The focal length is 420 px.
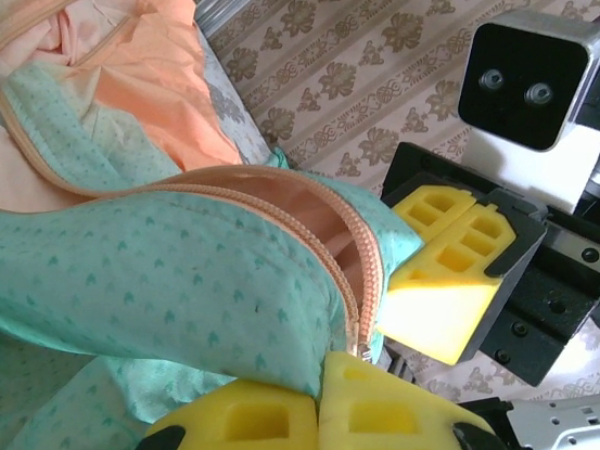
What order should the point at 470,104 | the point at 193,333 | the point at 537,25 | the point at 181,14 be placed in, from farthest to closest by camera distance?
1. the point at 181,14
2. the point at 470,104
3. the point at 537,25
4. the point at 193,333

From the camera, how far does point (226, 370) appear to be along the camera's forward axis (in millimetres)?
81

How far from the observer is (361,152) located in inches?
28.63

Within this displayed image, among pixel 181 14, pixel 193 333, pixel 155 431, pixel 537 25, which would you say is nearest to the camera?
pixel 155 431

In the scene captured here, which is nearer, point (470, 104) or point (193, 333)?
point (193, 333)

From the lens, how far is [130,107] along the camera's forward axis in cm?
35.7

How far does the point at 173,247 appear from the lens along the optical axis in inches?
3.76

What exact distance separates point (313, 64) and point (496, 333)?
671mm

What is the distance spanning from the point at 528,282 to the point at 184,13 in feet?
1.923

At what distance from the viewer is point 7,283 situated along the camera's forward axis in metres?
0.111

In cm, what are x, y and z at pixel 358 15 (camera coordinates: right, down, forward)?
(10.0, -35.8, 71.4)

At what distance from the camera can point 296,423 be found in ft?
0.213

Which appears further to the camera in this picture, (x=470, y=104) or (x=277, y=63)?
(x=277, y=63)

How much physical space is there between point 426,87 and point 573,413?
50.2cm

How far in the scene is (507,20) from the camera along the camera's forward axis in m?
0.147

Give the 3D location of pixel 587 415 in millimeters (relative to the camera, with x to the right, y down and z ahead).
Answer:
(250, 166, 357)

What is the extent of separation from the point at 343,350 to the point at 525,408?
14.57 inches

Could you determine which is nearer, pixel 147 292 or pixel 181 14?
pixel 147 292

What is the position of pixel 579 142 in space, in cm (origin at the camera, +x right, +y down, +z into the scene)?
(10.5, -3.1, 15.4)

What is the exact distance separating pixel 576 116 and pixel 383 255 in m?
0.095

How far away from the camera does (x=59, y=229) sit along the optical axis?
0.371 ft

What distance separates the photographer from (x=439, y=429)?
61 mm

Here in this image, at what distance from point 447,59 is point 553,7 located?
0.161m
